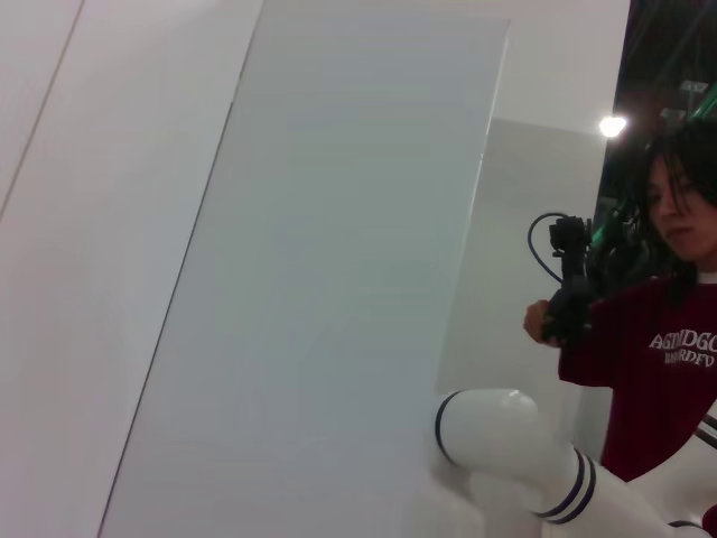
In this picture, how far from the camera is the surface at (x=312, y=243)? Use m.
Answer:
0.993 metres
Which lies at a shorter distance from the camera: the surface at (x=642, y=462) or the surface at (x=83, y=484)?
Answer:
the surface at (x=83, y=484)
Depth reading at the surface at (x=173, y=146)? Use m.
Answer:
0.891 metres
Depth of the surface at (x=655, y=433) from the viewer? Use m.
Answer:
1.196 metres
